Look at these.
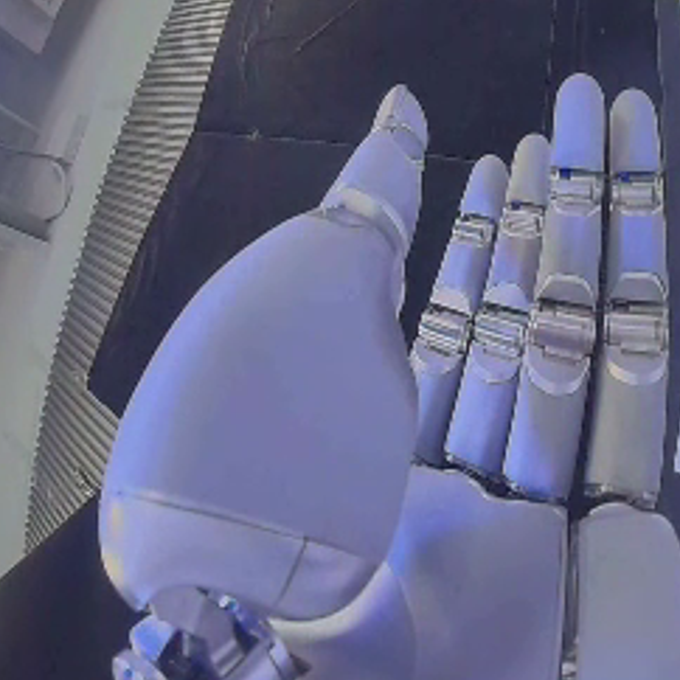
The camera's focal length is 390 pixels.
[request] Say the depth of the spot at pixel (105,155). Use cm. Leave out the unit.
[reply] 138
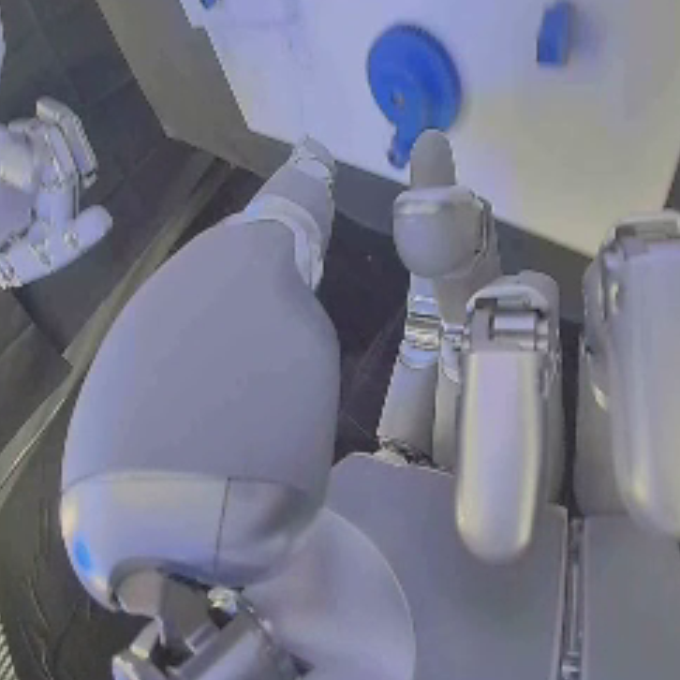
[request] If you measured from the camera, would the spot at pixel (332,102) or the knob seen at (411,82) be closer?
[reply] knob seen at (411,82)
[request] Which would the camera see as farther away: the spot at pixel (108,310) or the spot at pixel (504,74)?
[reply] spot at pixel (108,310)
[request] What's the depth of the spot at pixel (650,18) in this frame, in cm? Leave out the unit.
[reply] 9
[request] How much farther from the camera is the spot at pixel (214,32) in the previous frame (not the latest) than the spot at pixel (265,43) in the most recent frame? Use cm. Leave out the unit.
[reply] 85
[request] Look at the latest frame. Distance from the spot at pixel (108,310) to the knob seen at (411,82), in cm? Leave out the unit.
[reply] 131
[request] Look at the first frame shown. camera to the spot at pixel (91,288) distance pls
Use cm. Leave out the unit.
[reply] 132
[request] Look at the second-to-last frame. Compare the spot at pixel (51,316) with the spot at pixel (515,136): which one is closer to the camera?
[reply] spot at pixel (515,136)
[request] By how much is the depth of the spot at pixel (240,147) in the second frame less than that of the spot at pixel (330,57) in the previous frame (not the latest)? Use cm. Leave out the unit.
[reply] 42
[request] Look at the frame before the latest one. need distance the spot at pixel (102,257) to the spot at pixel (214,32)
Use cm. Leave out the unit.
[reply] 79
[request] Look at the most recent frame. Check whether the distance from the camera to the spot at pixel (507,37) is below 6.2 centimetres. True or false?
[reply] False.
